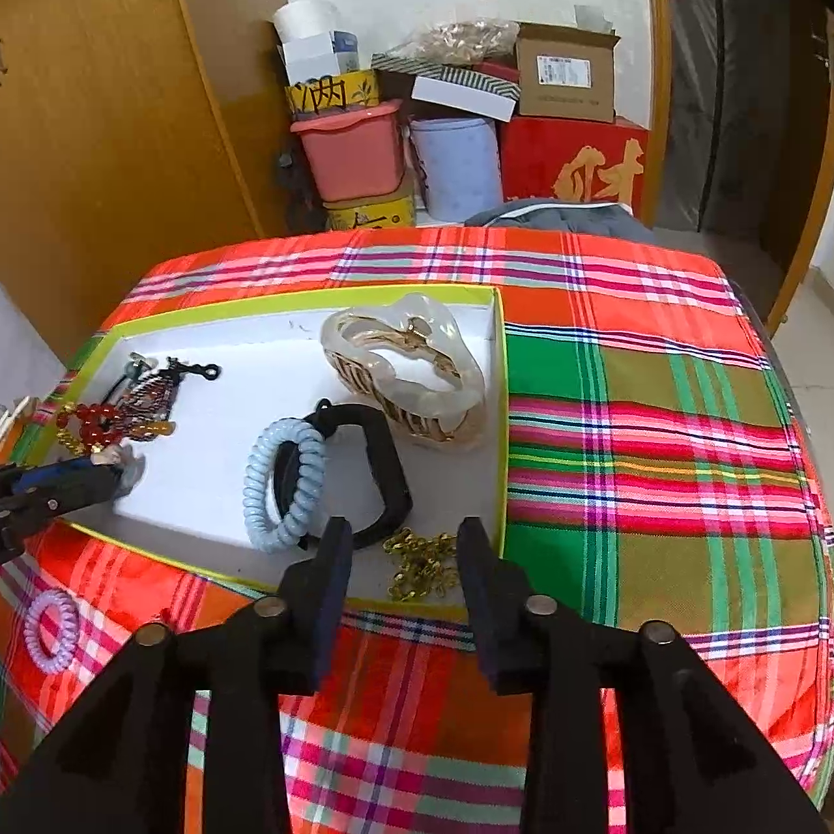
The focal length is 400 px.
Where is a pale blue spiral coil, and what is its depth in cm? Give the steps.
Location: (268, 538)
Opposite edges: (277, 550), (290, 417)
Size in the image = sqrt((290 - 277)^2 + (550 - 417)^2) = 134 px
True size: about 5.2 cm
Distance from the camera = focal length * true size / size in the image = 400 * 5.2 / 134 = 15.5 cm
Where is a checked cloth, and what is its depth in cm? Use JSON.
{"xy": [666, 491], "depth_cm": 14.7}
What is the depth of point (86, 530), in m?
0.138
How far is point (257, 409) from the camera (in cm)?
20.7
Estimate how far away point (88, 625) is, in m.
0.143
